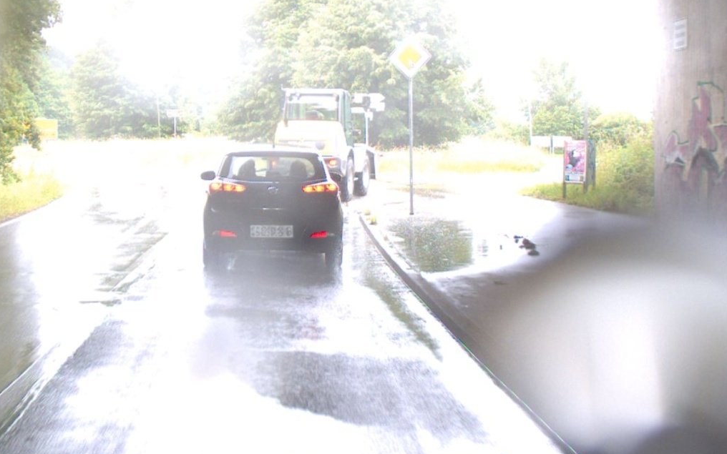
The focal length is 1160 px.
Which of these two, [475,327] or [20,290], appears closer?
[475,327]

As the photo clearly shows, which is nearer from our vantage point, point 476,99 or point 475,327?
point 475,327

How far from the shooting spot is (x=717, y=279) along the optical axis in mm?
11687

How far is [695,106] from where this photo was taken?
1744cm

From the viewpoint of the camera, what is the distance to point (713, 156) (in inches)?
662

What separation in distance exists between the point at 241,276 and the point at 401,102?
4088cm

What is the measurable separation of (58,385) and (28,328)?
6.79ft

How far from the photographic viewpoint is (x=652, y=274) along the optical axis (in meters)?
12.2

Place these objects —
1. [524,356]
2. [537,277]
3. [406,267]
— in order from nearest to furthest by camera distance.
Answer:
[524,356]
[537,277]
[406,267]

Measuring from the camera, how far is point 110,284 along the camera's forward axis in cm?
1188

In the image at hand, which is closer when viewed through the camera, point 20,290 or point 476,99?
point 20,290

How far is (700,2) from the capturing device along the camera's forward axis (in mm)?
17168

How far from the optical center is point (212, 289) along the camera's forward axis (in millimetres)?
13263

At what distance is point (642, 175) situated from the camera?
22510 mm

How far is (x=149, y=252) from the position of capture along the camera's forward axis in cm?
1531

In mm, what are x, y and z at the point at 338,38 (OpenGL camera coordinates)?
(-1135, 8095, -51562)

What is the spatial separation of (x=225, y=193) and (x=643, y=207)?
9.56 m

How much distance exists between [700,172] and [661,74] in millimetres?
2079

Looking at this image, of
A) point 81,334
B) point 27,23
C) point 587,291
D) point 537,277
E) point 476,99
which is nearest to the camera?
point 81,334

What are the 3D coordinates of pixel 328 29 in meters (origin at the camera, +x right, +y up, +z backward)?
(-1.56, 8.55, -52.14)

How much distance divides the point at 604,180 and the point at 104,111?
5342 centimetres

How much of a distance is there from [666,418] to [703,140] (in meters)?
11.8

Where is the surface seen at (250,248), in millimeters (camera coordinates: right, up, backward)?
(-1310, -235, -13343)
